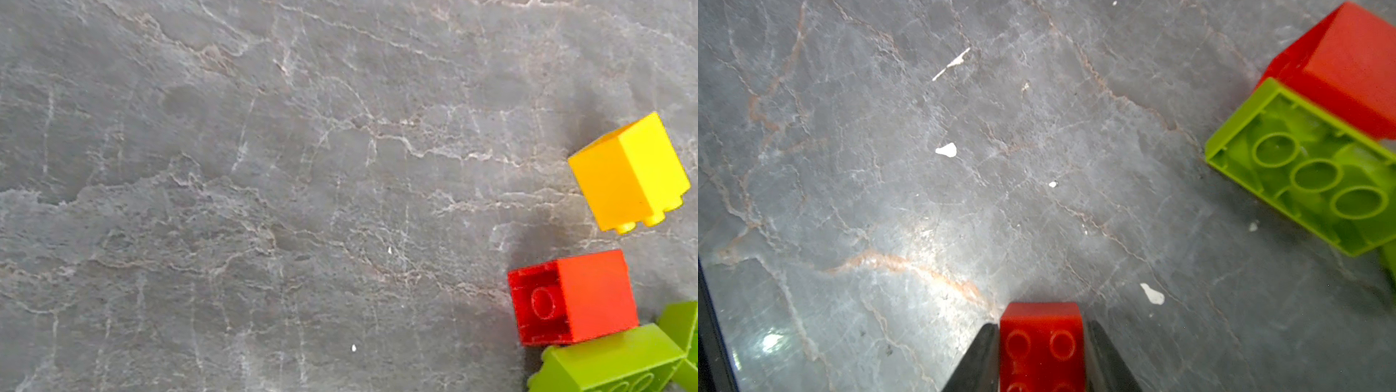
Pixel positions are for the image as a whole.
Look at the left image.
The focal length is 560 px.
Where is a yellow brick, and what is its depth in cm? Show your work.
Position in the image: (628, 169)
Opposite edges: (610, 132), (653, 226)
Span in the image = √((653 − 610)² + (226 − 132)²) = 103 px
Real span ≈ 4.5 cm
Distance = focal length × real span / span in the image = 560 × 4.5 / 103 = 24.5 cm
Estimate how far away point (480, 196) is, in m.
0.25
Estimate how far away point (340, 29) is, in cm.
23.5
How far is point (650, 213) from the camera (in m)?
0.26
